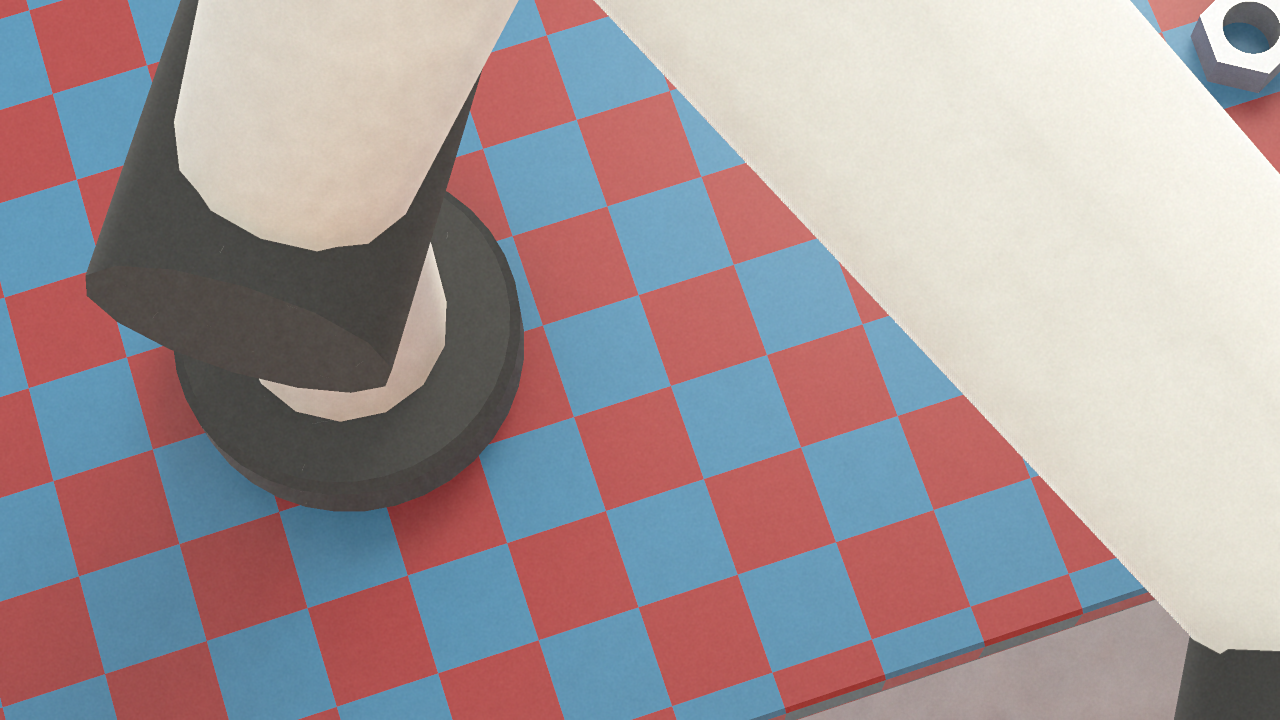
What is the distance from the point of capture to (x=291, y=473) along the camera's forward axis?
969mm

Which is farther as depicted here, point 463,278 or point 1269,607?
point 463,278

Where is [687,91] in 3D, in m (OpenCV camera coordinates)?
(0.010, -0.056, 0.512)

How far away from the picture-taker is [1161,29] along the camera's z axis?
41.86 inches

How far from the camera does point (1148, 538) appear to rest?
53.0cm

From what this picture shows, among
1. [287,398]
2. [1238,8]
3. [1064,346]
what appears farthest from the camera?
[1238,8]

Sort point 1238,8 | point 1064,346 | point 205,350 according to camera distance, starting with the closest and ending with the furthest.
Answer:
point 1064,346 → point 205,350 → point 1238,8

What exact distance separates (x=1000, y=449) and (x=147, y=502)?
35.0cm

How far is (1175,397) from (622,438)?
51.8 cm

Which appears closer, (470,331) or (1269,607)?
(1269,607)

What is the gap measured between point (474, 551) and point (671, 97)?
21.6 cm

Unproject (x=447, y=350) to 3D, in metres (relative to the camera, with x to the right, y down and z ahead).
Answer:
(-0.077, -0.004, 0.984)

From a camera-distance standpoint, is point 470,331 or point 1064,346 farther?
point 470,331

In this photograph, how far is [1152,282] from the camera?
0.50 metres

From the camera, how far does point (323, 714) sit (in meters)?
0.97

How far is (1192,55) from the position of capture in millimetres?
1059

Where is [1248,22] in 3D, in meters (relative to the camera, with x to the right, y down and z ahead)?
(0.264, -0.146, 1.062)

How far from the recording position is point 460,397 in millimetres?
978

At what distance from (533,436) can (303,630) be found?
0.12 m

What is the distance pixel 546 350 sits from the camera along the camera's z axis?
1.02 m

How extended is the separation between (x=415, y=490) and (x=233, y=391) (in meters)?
0.08

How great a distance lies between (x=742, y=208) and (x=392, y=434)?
0.18 meters

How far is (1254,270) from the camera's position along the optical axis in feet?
1.65
